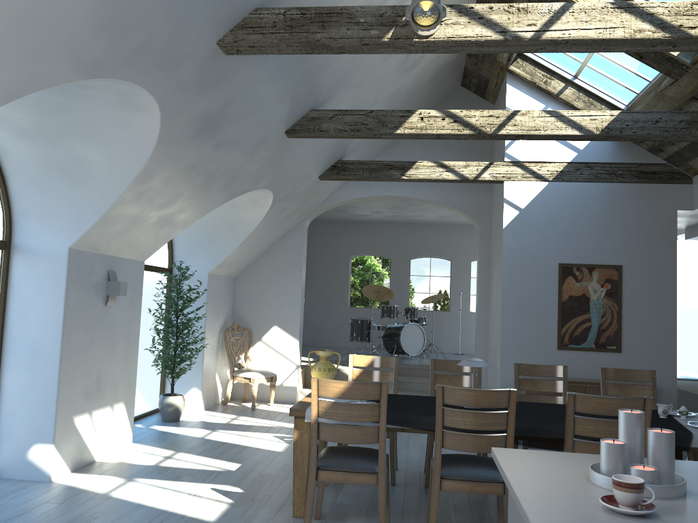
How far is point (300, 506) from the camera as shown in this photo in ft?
13.4

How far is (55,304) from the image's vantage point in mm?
4763

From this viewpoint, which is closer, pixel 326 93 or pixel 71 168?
pixel 71 168

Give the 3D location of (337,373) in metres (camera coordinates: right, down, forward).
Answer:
(-0.19, 1.77, 9.55)

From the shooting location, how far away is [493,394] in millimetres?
3489

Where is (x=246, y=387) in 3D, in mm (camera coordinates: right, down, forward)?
(-1491, 1827, 8783)

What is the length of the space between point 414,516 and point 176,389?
14.9 ft

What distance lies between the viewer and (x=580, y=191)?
7395mm

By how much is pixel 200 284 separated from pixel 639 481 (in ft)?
22.3

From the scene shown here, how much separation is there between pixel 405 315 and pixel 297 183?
529 cm

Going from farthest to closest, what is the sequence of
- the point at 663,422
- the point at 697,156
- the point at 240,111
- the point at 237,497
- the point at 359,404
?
the point at 697,156 > the point at 240,111 > the point at 237,497 > the point at 663,422 > the point at 359,404

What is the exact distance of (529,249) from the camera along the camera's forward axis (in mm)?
7408

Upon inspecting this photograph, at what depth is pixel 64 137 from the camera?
14.5 feet

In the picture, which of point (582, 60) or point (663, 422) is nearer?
point (663, 422)

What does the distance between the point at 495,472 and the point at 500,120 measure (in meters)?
3.30

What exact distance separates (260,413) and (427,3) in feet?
19.3

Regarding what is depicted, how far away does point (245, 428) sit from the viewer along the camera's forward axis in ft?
22.7

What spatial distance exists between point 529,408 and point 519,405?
0.49ft

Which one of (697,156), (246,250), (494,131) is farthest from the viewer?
(246,250)

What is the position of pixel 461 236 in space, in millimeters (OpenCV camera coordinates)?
(2593, -572, 13897)

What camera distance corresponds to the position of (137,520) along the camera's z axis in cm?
392

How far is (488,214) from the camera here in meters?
8.76

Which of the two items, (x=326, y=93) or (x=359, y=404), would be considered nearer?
(x=359, y=404)
